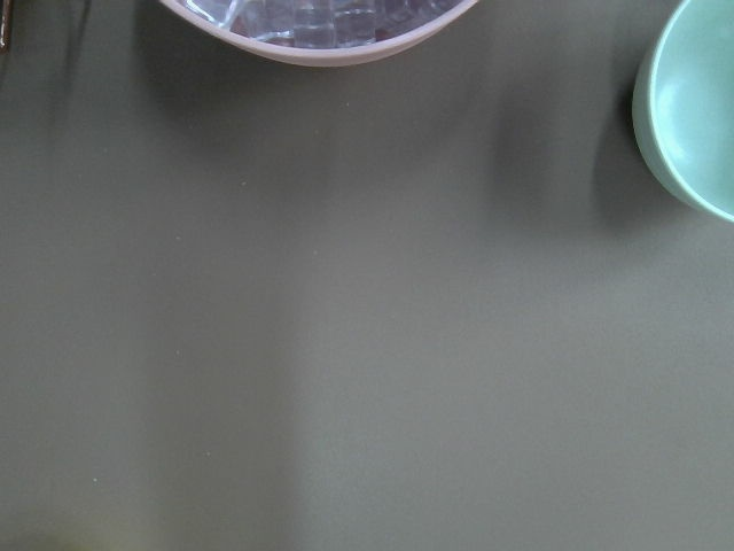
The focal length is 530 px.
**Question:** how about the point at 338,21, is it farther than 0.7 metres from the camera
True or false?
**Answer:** False.

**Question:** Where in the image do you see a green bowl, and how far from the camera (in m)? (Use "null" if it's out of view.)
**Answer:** 700,102, 0.305 metres

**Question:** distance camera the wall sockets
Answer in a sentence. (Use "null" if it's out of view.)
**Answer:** null

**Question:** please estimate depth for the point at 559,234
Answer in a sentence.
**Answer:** It's roughly 0.317 metres from the lens.

